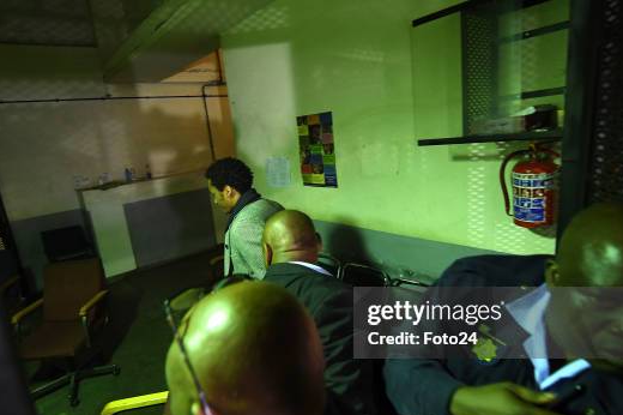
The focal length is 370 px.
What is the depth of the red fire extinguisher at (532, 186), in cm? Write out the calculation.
Endpoints: (532, 144), (532, 228)
Actual span: about 33.5 cm
Apparent span = 228 - 144 = 84 px
Depth = focal length * actual span / apparent span = 370 * 33.5 / 84 = 147.6 cm
